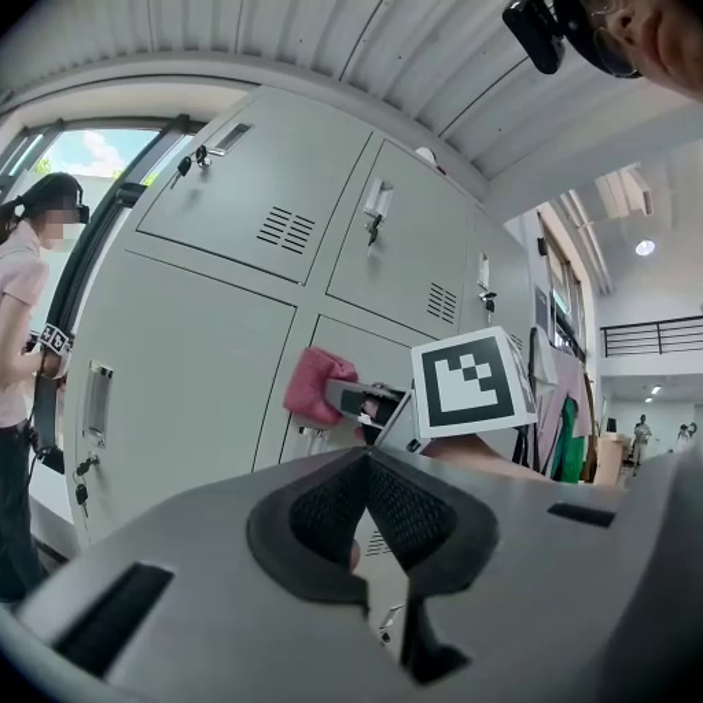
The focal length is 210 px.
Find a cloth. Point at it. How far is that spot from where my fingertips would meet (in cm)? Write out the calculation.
Where the fingertips would meet: at (374, 444), depth ≈ 11.0 cm
Cloth: at (304, 398), depth ≈ 21.9 cm
Forward = object depth - fingertip depth = 21.9 - 11.0 = 10.9 cm
Right of the fingertips ≈ -6.9 cm
Down from the fingertips ≈ 0.1 cm
Total distance = √(forward² + right² + down²) = √(10.9² + (-6.9)² + 0.1²) = 12.9 cm
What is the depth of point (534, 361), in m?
0.92
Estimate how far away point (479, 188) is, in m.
1.10
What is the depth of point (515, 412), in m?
0.10
